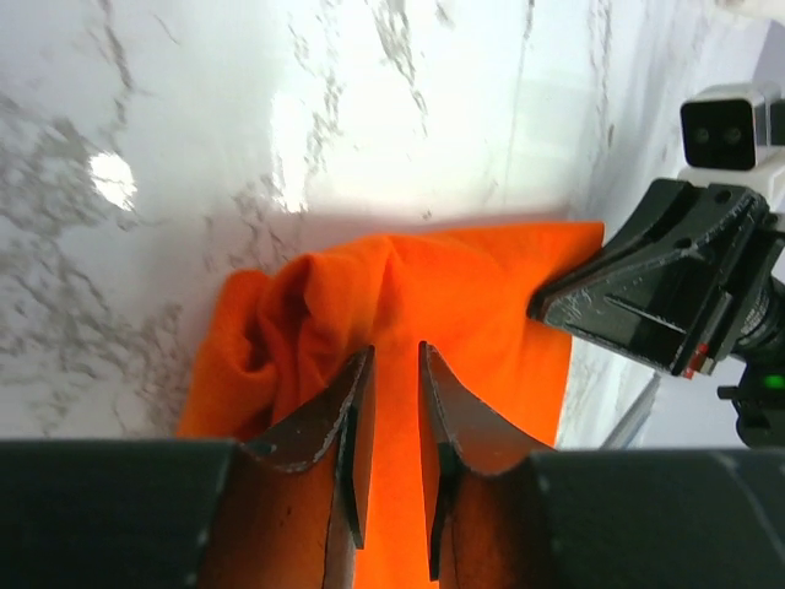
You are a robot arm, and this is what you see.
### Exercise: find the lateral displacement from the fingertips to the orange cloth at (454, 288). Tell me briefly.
2.2 centimetres right, approximately.

